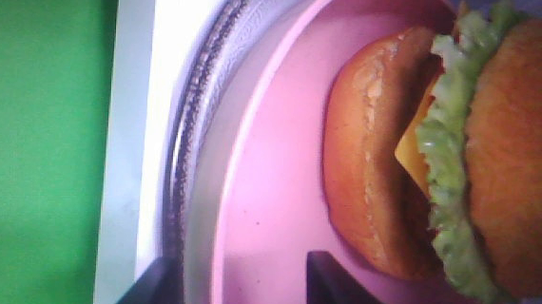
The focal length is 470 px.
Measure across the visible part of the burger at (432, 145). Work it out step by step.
Actual size ~ 10.4 cm
Opposite edges: (432, 30), (432, 275)
Size in the image = 275 - 30 = 245 px
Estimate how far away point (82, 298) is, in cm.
17.9
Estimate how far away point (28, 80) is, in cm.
16.4
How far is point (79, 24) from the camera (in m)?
0.17
